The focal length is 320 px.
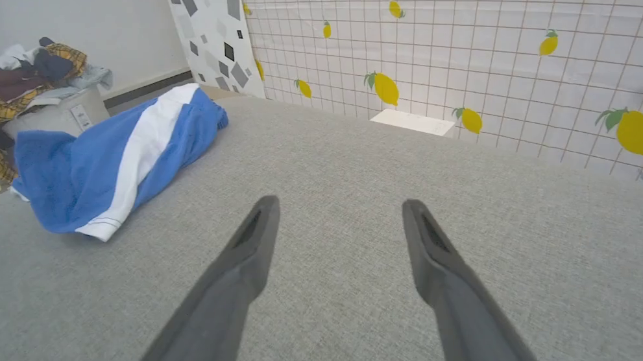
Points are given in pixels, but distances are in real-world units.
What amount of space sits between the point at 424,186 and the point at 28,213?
397mm

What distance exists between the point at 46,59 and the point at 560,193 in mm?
1529

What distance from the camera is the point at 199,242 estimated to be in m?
0.25

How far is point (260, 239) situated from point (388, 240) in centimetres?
15.6

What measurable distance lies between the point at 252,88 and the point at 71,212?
113.7 cm

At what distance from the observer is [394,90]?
906mm

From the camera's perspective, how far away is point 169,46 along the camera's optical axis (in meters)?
1.86

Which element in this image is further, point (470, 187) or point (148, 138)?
point (148, 138)

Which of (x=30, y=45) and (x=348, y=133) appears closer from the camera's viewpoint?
(x=348, y=133)

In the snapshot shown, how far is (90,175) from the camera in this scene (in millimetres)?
286

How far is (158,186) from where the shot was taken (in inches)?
12.27

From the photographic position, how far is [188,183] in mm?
325

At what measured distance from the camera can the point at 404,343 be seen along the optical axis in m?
0.17

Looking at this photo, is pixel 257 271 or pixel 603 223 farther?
pixel 603 223

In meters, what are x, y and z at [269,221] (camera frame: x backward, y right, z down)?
(-0.097, -0.015, 0.012)

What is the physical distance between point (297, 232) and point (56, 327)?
170 millimetres

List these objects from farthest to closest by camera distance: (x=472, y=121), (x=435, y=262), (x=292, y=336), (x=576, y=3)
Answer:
(x=472, y=121), (x=576, y=3), (x=292, y=336), (x=435, y=262)

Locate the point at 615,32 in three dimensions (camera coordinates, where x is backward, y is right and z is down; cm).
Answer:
(-54.3, 53.2, -26.8)

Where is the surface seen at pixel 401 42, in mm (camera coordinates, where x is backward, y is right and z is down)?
(-819, 209, -358)

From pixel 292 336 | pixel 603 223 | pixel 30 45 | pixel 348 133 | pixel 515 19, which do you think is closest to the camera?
pixel 292 336

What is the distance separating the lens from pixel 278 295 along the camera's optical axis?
203 millimetres

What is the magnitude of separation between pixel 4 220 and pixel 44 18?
164.9cm

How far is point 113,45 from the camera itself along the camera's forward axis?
1665 millimetres
